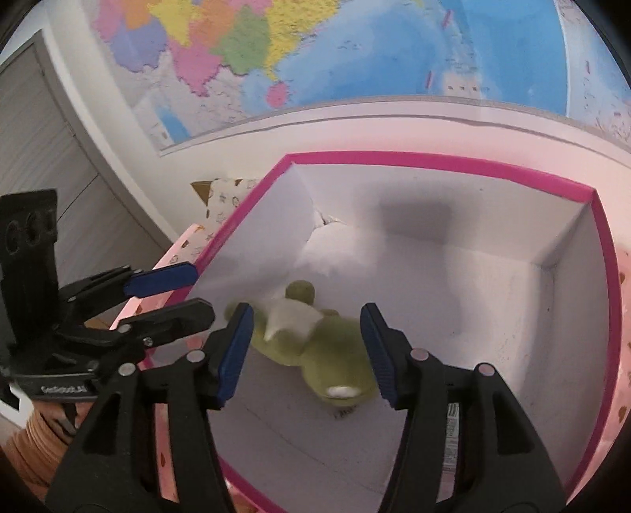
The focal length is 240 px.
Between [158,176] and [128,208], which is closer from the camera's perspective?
[158,176]

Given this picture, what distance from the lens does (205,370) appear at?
7.5 cm

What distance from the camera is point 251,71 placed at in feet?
0.69

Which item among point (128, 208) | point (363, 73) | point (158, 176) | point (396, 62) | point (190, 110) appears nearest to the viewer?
point (396, 62)

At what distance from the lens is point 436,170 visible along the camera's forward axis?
0.16 m

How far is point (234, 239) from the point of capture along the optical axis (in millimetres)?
211

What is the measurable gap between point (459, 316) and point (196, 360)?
0.20 m

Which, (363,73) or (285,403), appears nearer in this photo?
(363,73)

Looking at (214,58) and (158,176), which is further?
(158,176)

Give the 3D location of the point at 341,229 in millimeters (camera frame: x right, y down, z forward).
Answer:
(41, -22, 286)

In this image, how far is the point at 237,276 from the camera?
0.725 feet

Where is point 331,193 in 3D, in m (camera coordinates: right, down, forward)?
(0.026, -0.058, 0.251)

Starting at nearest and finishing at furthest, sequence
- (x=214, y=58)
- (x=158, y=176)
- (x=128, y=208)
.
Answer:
1. (x=214, y=58)
2. (x=158, y=176)
3. (x=128, y=208)

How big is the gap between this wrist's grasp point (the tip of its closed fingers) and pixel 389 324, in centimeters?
10.2

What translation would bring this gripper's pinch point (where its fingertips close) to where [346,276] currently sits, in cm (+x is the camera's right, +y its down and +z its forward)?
(3.9, -0.8, 11.6)

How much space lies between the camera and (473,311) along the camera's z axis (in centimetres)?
16.8

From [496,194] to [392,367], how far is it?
0.15m

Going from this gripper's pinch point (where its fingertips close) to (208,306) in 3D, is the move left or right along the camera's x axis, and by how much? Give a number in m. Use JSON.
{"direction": "left", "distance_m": 0.051}

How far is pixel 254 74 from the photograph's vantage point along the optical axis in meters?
0.21

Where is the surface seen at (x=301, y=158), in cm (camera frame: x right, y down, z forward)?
(-0.5, -9.0, 23.2)

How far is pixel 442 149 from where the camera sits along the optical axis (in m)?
0.17

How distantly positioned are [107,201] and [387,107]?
1.40 metres

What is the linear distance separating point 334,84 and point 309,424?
29.7 cm

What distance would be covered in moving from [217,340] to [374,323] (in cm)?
6.8

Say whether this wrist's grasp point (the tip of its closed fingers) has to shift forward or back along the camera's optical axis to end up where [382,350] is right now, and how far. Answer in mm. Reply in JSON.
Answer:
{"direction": "back", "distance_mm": 44}

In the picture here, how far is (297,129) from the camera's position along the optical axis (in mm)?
252

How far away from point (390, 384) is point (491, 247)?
0.18 metres
